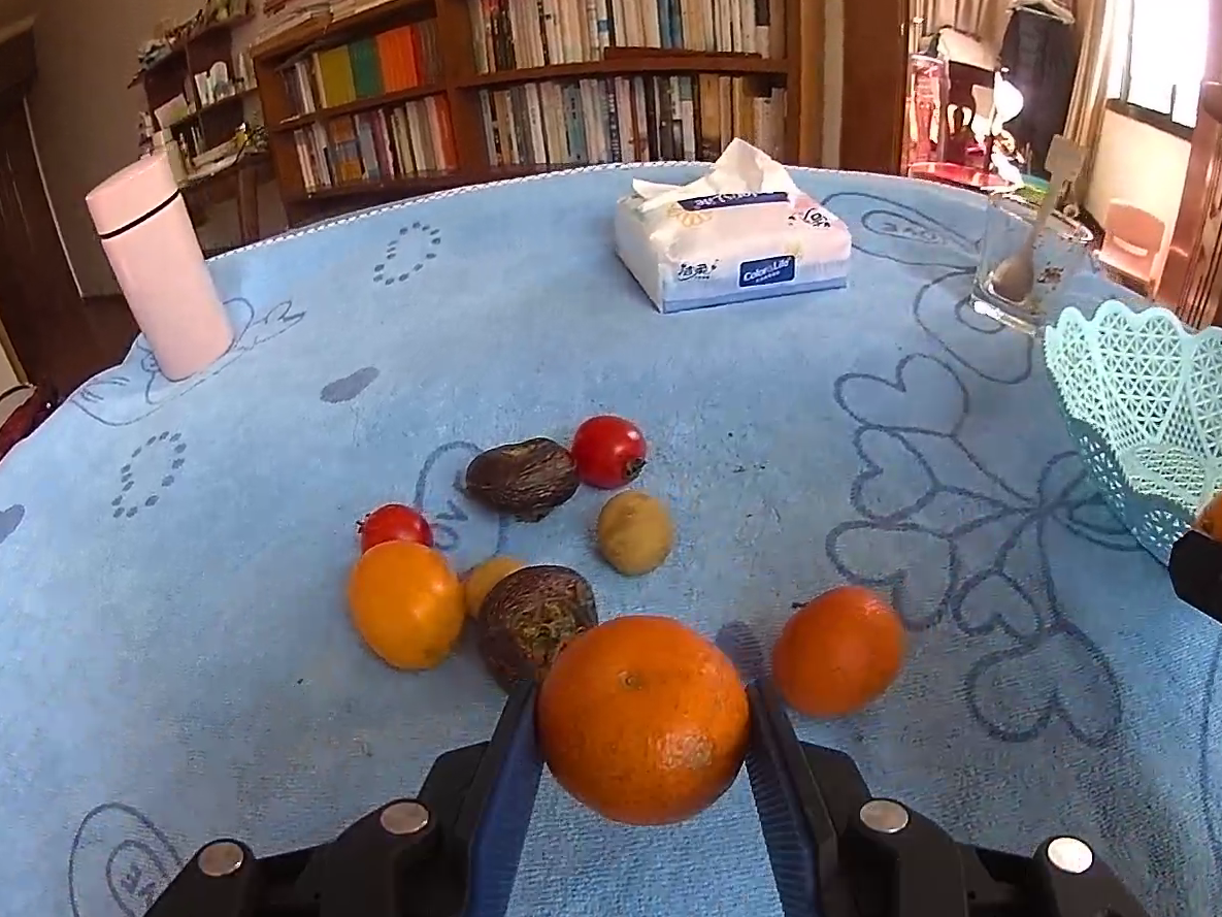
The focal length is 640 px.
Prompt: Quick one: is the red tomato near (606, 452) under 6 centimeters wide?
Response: Yes

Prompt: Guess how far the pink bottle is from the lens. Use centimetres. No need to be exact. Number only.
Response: 27

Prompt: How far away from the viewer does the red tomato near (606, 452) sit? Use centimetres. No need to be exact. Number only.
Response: 24

